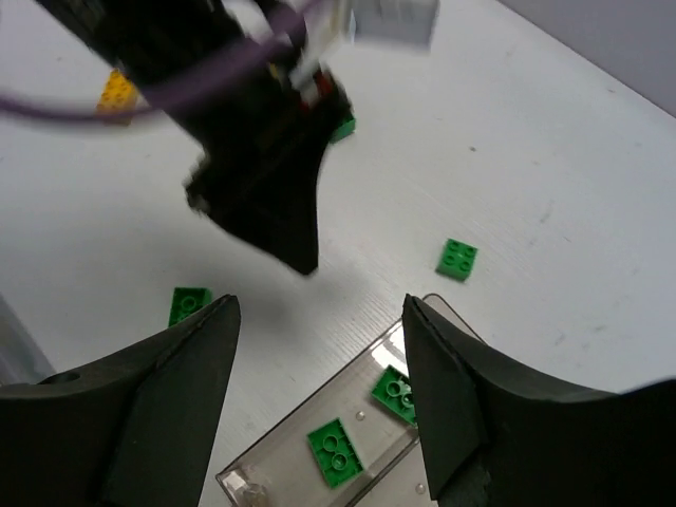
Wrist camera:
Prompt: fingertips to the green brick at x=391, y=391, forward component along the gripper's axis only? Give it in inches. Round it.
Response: 2 in

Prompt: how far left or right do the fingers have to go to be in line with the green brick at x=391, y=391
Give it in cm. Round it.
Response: right 5 cm

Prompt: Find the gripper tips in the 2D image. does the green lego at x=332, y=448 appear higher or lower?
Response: lower

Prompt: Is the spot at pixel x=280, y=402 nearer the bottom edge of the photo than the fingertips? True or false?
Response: true

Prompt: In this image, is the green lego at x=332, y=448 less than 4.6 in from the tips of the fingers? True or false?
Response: false

